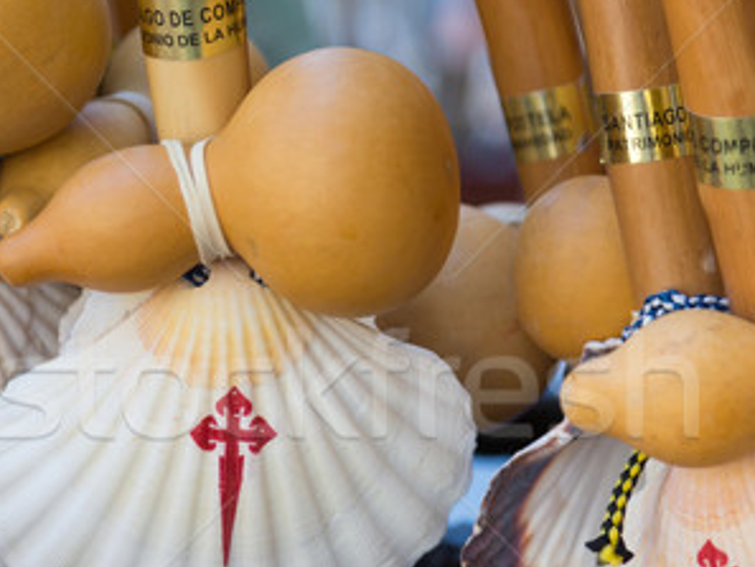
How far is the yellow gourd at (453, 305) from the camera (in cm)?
52.7
